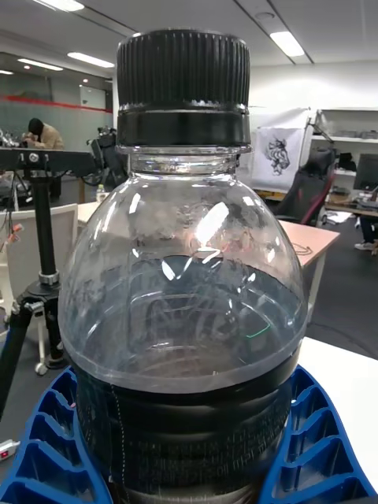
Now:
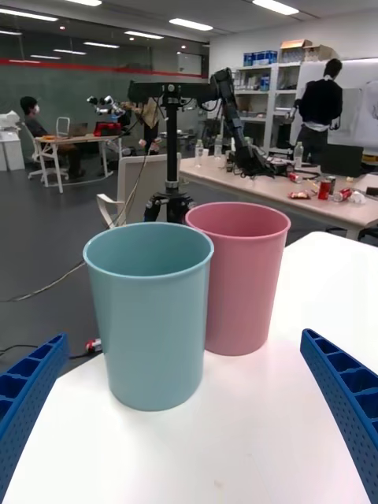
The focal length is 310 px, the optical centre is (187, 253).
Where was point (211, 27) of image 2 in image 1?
[113, 65]
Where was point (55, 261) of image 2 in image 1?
out of view
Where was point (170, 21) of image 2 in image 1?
[69, 55]
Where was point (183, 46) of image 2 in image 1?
[85, 80]
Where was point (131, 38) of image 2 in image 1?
[26, 67]
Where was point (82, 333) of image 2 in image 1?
out of view
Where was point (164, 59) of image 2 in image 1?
[65, 91]
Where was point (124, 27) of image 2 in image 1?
[18, 55]
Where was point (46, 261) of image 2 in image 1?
out of view
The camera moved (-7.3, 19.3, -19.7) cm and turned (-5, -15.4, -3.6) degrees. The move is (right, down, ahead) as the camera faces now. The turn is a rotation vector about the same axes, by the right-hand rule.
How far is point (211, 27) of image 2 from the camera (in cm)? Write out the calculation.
Match in image 1: (113, 65)
Lens distortion: small
Corrected for the turn = (113, 65) rotated by (5, 15.4, 3.6) degrees = (209, 29)
Shift in x = 209 - 211 = -2 px, too small to triangulate
Estimated depth ≈ 670.3 cm
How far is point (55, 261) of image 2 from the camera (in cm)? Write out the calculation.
Match in image 1: out of view, so can't triangulate
Estimated depth ≈ 272.2 cm
